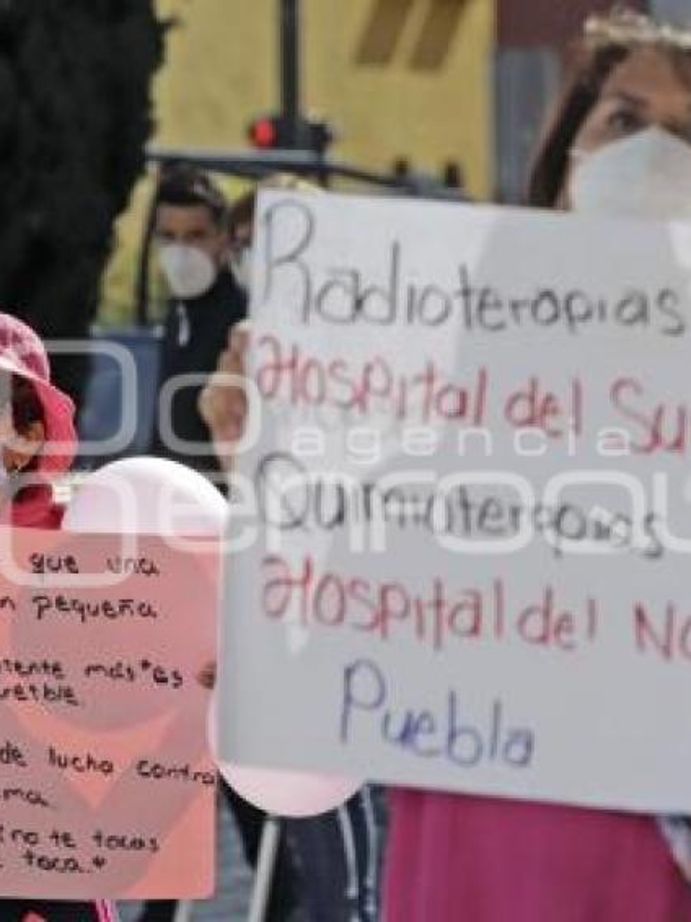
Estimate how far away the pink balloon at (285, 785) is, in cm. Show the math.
Opposite edges: (209, 707), (362, 788)
Physical size ≈ 20.7 cm
Apparent size = √((362 - 209)² + (788 - 707)²) = 173 px
Focal length ≈ 5500 px
Depth = focal length × physical size / apparent size = 5500 × 20.7 / 173 = 658.1 cm
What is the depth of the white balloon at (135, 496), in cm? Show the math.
Opposite edges: (70, 494), (227, 501)
Physical size ≈ 21.9 cm
Apparent size = √((227 - 70)² + (501 - 494)²) = 157 px
Depth = focal length × physical size / apparent size = 5500 × 21.9 / 157 = 767.2 cm
